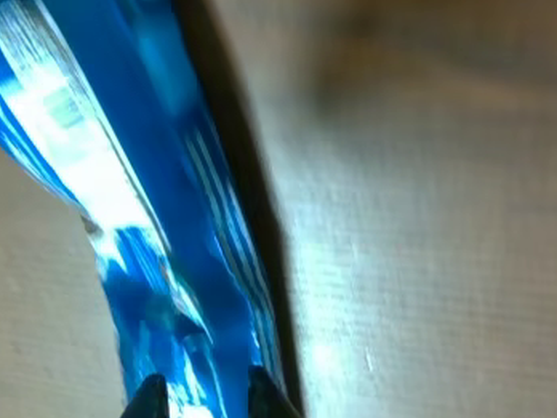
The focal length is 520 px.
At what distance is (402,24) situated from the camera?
0.120 m

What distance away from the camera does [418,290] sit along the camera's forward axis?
0.148m

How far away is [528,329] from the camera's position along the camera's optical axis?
0.149 meters

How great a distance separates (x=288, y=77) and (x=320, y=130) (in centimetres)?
1.5

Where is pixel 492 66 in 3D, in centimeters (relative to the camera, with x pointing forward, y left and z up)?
(12.2, -4.5, 3.1)

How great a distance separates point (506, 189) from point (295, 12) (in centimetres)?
6.5

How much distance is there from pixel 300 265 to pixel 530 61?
72 mm

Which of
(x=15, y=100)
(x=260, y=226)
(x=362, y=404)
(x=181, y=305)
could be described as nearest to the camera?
(x=15, y=100)

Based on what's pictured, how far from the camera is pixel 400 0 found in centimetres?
11.8

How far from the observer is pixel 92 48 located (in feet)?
0.319

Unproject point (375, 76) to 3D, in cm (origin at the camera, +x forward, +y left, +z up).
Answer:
(12.5, -2.2, 3.1)

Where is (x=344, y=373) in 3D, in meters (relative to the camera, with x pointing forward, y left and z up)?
(0.163, -0.020, -0.050)

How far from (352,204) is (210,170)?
41mm

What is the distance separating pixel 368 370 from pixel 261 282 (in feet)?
0.170

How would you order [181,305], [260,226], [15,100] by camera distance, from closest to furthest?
[15,100]
[181,305]
[260,226]

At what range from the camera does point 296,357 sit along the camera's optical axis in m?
0.163

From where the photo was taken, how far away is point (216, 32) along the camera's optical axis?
0.408ft

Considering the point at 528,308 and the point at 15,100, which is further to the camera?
the point at 528,308

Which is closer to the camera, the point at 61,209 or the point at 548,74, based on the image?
the point at 548,74

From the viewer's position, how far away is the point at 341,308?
15.3 cm

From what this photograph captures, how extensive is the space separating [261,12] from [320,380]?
4.31 inches

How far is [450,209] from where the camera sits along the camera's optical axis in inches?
5.39

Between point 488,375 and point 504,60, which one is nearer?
point 504,60
